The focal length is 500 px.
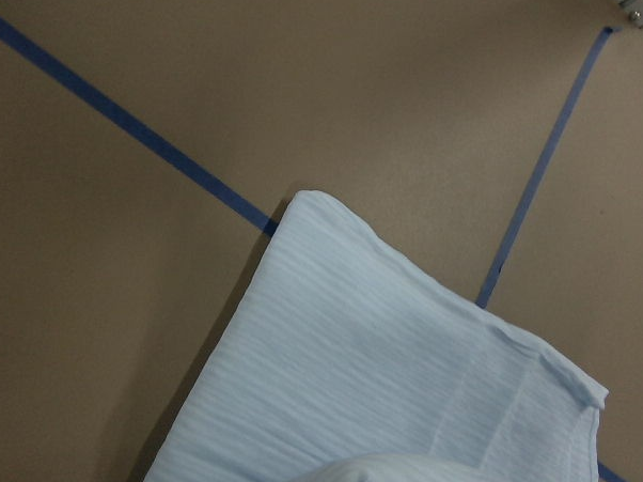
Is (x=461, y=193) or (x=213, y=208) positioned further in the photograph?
(x=461, y=193)

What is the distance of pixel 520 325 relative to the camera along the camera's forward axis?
376 millimetres

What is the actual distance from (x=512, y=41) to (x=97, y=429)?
41.1cm

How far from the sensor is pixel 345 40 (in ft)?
1.16

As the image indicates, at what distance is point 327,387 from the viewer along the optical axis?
307 mm

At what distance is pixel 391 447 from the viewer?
0.32 metres

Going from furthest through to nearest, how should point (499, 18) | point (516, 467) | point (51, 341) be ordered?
1. point (499, 18)
2. point (516, 467)
3. point (51, 341)

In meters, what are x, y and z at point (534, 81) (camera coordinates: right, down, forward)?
(0.177, -0.133, 0.416)

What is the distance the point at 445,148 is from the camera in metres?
0.37

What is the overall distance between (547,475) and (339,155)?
10.91 inches

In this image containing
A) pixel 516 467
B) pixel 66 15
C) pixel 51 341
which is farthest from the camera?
pixel 516 467

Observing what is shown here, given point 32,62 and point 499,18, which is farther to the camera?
point 499,18

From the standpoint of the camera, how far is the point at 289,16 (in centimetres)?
33.9

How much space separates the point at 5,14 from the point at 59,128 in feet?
0.23

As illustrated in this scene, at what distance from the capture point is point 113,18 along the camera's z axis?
0.29m

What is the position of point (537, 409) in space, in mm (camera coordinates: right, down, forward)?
(160, 125, 368)

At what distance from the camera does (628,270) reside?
430mm

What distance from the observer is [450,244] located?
0.36m

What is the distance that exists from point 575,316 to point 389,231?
0.18 metres

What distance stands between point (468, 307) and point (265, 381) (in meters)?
0.16

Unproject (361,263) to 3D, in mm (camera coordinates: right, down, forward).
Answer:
(26, 15, 329)

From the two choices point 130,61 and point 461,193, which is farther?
point 461,193

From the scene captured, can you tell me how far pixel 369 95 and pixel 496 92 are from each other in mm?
116
